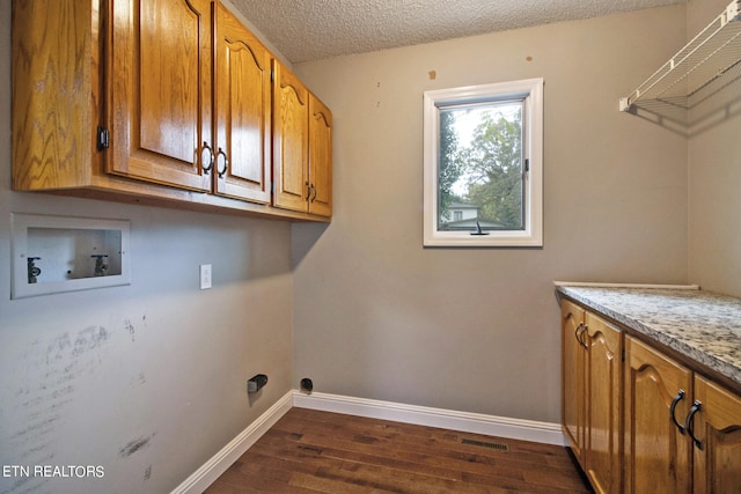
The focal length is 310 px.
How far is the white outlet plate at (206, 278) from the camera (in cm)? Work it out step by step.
Endpoints: (205, 264), (205, 289)
Physical size ≈ 12.7 cm
Size in pixels = 289 − 264 = 25 px
Depth = focal length × physical size / size in pixels = 310 × 12.7 / 25 = 157.5 cm
